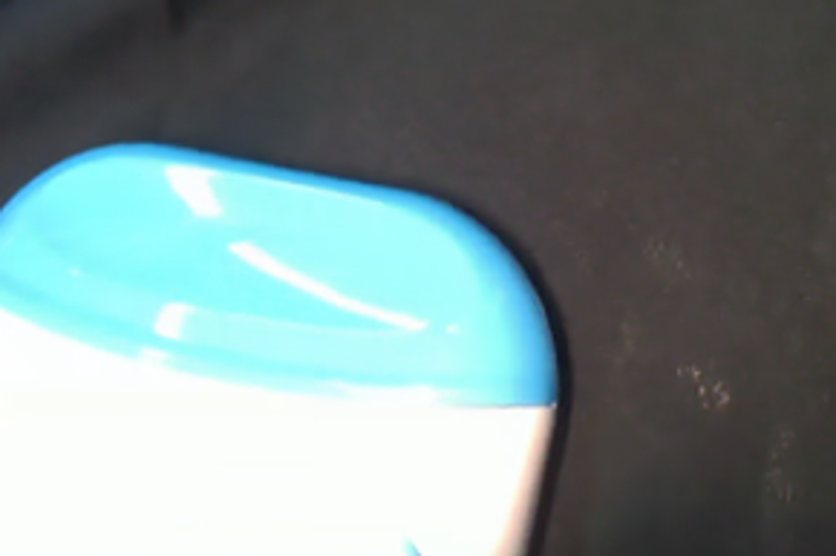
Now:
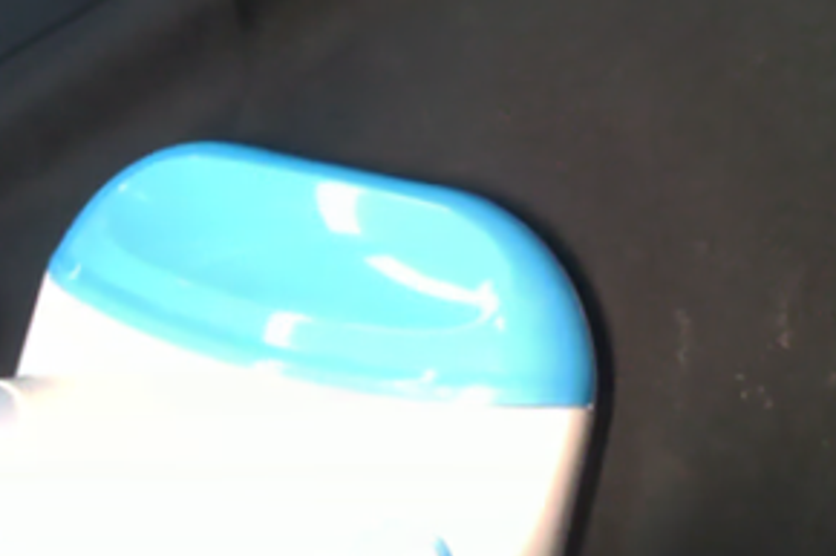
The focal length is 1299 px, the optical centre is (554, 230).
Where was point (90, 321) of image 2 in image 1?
[13, 327]
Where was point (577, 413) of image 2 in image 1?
[543, 412]
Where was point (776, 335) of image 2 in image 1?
[733, 333]
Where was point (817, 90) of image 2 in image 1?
[768, 96]
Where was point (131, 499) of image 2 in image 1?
[64, 514]
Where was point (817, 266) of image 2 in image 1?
[771, 265]
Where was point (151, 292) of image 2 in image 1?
[81, 297]
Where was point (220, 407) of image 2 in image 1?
[163, 415]
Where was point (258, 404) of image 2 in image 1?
[204, 411]
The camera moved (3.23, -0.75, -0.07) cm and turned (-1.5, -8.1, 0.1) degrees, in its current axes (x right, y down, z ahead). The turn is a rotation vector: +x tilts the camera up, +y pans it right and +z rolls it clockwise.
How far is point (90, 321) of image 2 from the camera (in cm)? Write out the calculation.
Same point in image 1: (13, 327)
Lens distortion: small
With the camera's turn undone = (13, 327) rotated by (1.5, 8.1, -0.1) degrees = (219, 290)
Parallax in x = 219 - 90 = 129 px
Pixels from centre = 219 - 554 = -335 px
Depth = (focal length * move right - pixels from centre * move ahead) / parallax = (1299 * 3.23 - (-335) * (-0.07)) / 129 = (4195.77 - 23.45) / 129 = 4172.32 / 129 = 32.3 cm
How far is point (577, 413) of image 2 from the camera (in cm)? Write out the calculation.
Same point in image 1: (543, 412)
Lens distortion: small
With the camera's turn undone = (543, 412) rotated by (1.5, 8.1, -0.1) degrees = (728, 379)
Parallax in x = 728 - 577 = 151 px
Pixels from centre = 728 - 554 = 174 px
Depth = (focal length * move right - pixels from centre * move ahead) / parallax = (1299 * 3.23 - 174 * (-0.07)) / 151 = (4195.77 - (-12.18)) / 151 = 4207.95 / 151 = 27.9 cm
